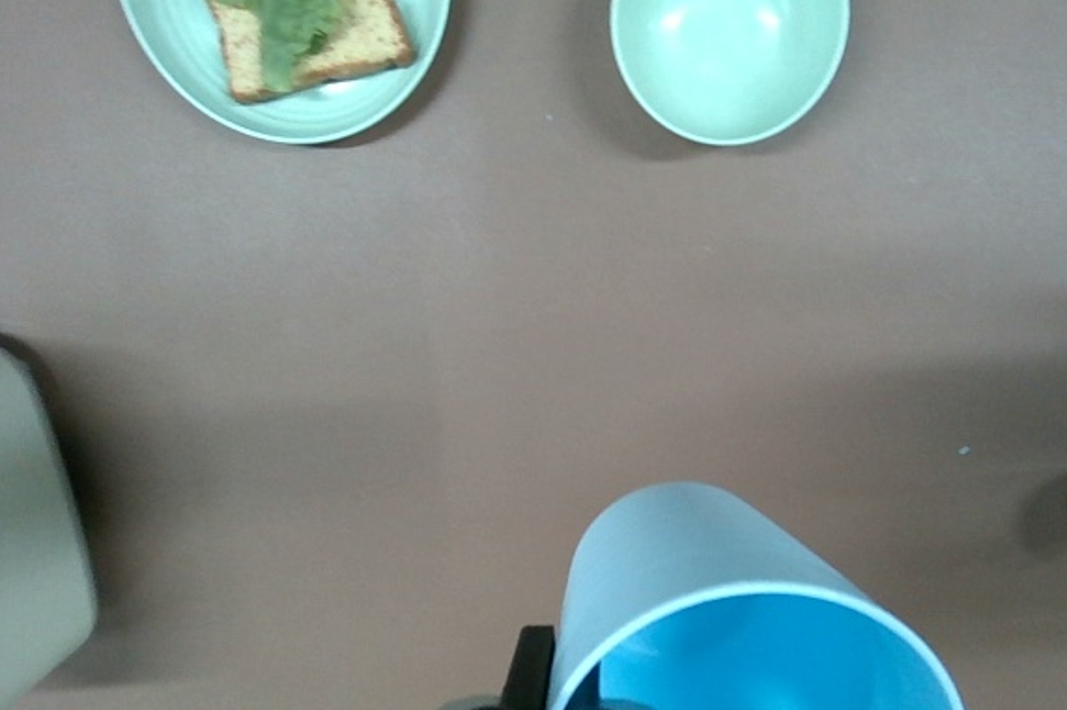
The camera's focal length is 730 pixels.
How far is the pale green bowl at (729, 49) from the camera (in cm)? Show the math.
Actual span ≈ 13.3 cm
Edges: (615, 55), (841, 55)
Span in pixels = 841 - 615 = 226 px
Distance = focal length × actual span / span in pixels = 730 × 13.3 / 226 = 43.0 cm
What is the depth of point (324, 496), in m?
0.543
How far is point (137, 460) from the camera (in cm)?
53.3
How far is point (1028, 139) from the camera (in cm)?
48.2
